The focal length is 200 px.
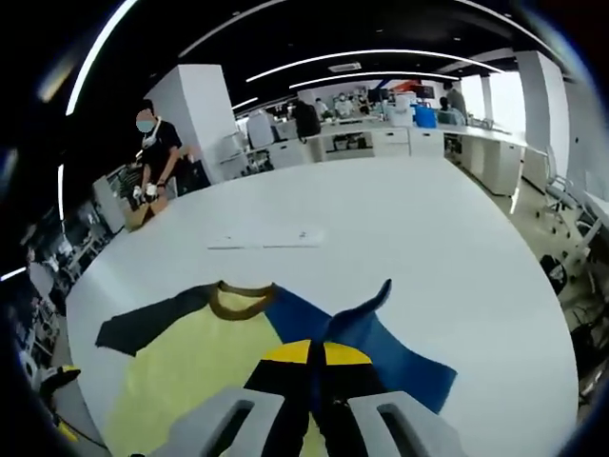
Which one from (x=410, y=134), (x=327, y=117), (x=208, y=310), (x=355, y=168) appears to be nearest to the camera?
(x=208, y=310)

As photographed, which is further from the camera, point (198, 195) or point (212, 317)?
point (198, 195)

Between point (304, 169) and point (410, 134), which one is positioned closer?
point (304, 169)

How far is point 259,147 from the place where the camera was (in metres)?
2.10

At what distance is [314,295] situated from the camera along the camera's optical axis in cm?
29.6

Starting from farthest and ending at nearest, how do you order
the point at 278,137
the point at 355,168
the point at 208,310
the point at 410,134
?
the point at 278,137 > the point at 410,134 > the point at 355,168 > the point at 208,310

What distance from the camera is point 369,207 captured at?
0.47 m

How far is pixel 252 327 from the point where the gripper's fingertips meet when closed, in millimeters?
175

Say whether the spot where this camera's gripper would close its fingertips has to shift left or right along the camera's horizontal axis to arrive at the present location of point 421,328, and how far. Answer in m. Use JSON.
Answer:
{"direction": "right", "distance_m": 0.124}

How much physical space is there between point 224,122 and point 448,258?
3.16 metres

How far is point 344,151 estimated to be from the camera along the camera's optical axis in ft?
13.21

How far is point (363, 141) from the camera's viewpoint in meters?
4.02

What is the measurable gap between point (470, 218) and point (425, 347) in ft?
1.09

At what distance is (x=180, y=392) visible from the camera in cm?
18.2

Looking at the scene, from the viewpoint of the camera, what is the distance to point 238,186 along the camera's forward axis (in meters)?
0.90

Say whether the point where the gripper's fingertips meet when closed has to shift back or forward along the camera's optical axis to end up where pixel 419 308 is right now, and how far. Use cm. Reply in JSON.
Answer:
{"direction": "forward", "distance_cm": 10.7}

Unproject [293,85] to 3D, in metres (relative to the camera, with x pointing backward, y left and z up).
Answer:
(-4.451, 0.558, 4.698)

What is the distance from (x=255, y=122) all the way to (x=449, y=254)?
2338 mm

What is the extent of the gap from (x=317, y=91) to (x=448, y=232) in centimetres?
615.2

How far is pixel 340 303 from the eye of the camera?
10.83 inches

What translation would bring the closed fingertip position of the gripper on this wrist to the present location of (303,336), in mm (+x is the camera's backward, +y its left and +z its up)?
(-105, 23, -56)

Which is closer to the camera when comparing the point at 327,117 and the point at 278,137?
the point at 278,137

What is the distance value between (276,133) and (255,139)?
0.831 feet

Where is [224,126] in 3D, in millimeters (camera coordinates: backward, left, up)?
(-2353, 1294, 1764)

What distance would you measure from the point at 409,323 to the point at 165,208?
56.82 inches

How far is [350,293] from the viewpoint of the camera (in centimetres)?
28.4

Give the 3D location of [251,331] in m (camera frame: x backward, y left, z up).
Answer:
(-0.255, 0.085, -0.118)
